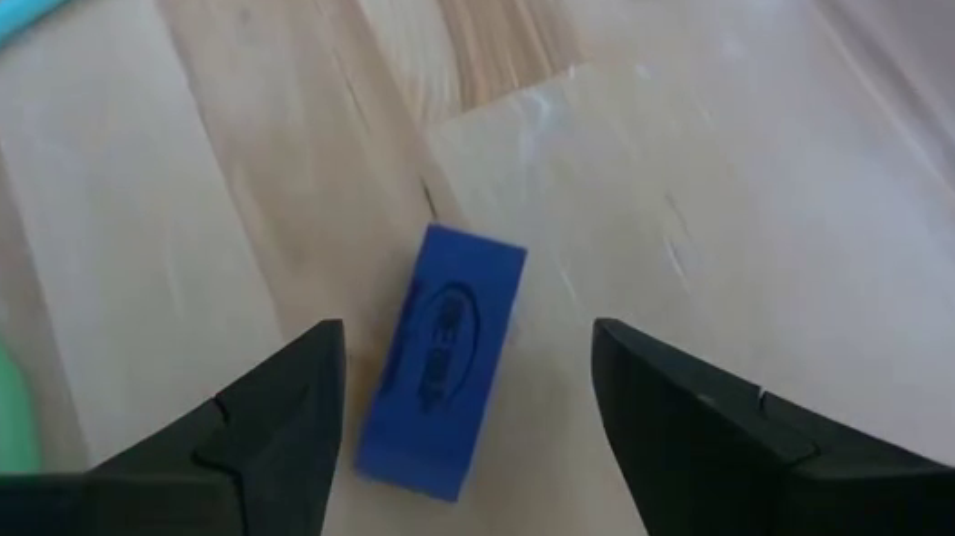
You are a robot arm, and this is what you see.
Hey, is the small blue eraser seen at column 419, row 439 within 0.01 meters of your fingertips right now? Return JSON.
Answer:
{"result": false}
